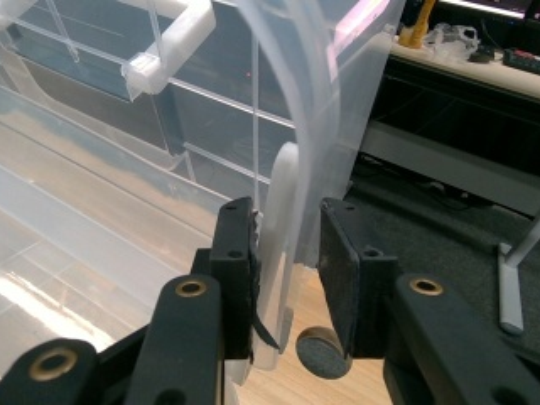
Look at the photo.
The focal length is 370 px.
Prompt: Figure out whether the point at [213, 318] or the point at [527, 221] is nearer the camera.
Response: point at [213, 318]

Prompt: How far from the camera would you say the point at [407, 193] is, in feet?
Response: 6.1

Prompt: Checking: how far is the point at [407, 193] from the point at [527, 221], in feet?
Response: 1.9

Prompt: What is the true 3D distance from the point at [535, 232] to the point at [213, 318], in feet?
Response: 5.4

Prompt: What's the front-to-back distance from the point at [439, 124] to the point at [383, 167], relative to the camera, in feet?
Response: 1.1

